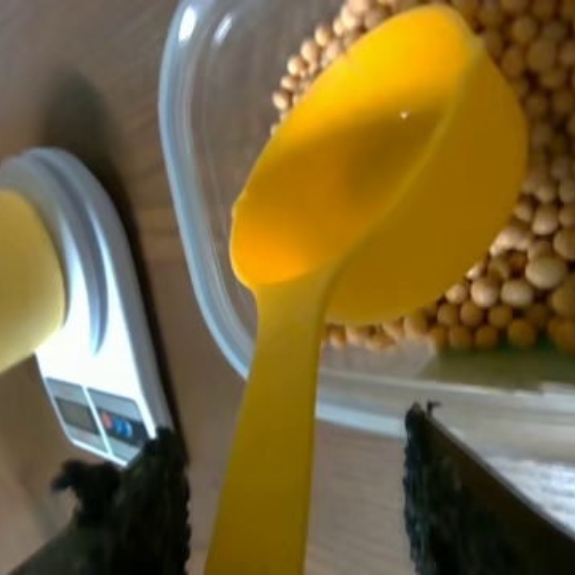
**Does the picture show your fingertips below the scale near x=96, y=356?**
Yes.

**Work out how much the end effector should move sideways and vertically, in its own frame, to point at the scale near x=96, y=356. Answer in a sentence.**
You'd move 115 mm to the left and 105 mm down.

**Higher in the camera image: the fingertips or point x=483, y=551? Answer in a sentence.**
The fingertips are higher in the camera image.

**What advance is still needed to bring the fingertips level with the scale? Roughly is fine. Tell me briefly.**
205 mm ahead.

